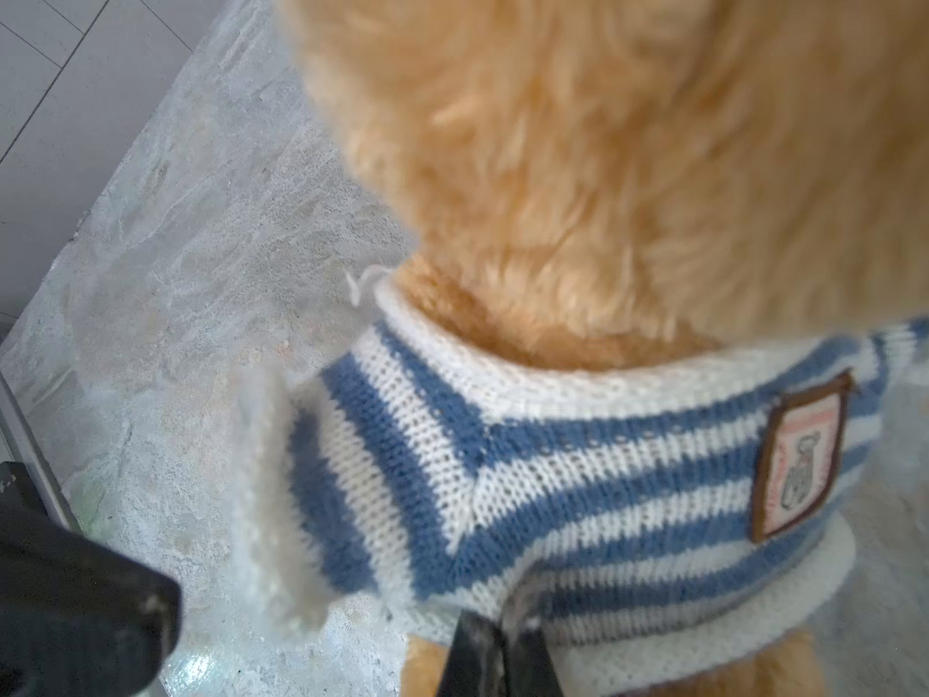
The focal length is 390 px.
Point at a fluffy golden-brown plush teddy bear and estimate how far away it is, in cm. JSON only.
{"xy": [658, 320], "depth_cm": 6.6}
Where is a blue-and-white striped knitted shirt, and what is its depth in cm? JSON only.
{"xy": [457, 480], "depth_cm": 7.2}
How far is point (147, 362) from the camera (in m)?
0.296
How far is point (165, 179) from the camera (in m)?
0.346
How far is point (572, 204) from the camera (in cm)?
5.3
